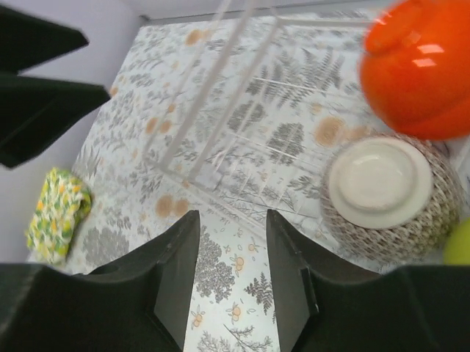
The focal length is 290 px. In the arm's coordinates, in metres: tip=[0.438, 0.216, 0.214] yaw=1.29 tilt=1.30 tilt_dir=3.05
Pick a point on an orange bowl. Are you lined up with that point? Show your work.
Orange bowl: at (415, 64)
Where the gripper would land if lowered straight down: (346, 254)
Gap right in the image ≈ 0.099 m
Gap up in the image ≈ 0.125 m
Image right, in the arm's axes = (cos(yaw), sin(yaw)) = (cos(1.29), sin(1.29)) = (0.277, 0.961)
Image up, in the arm's axes = (-sin(yaw), cos(yaw)) = (-0.961, 0.277)
Move = gap right × image right + gap up × image up = 0.099 × (0.277, 0.961) + 0.125 × (-0.961, 0.277) = (-0.093, 0.130) m
New position = tip + move = (0.438, 0.216) + (-0.093, 0.130) = (0.345, 0.346) m
Distance to move = √((-0.093)² + 0.130²) = 0.160 m
Lined up (within 0.02 m)? 0.160 ≥ 0.02, so no
